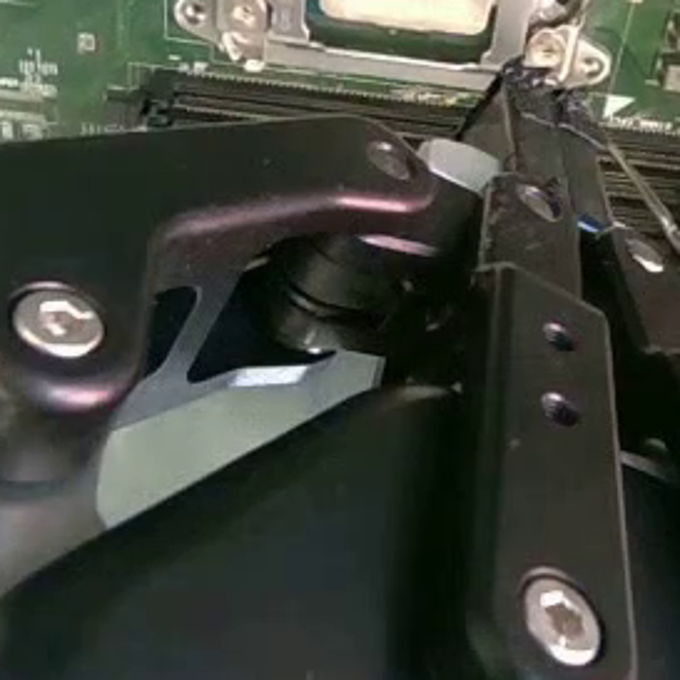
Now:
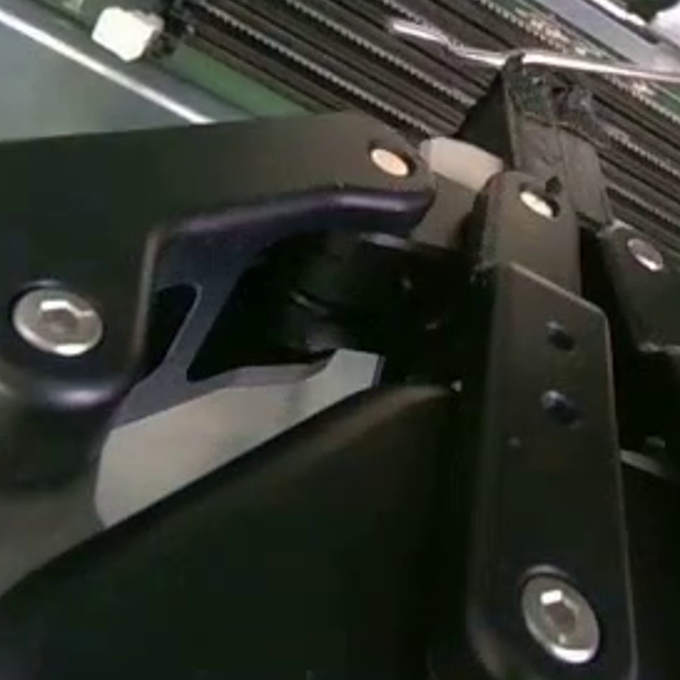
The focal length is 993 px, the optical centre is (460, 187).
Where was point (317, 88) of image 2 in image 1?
hidden
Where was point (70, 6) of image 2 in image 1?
hidden
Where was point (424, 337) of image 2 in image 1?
on the gripper
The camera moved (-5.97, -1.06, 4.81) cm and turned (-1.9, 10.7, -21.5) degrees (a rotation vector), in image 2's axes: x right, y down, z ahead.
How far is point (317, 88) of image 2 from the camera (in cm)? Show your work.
Same point in image 1: hidden, so can't triangulate
Depth by eye ~ 19.3 cm
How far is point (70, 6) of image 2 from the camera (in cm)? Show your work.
Same point in image 1: hidden, so can't triangulate
Depth by eye ~ 18.9 cm
